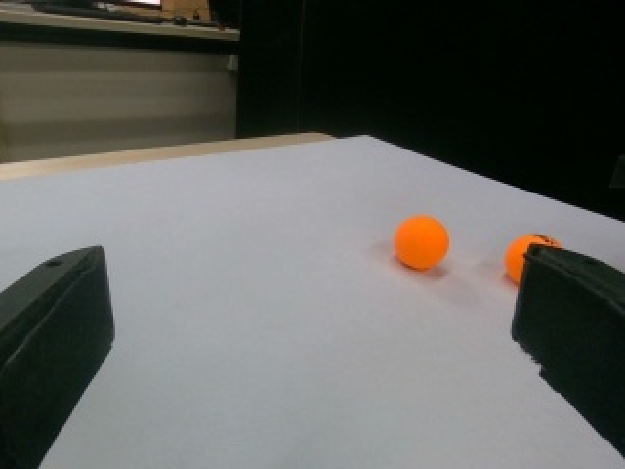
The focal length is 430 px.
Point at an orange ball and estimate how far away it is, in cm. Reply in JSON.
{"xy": [420, 239], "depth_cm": 30.6}
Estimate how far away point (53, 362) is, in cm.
6.7
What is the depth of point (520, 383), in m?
0.227
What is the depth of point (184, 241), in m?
0.315
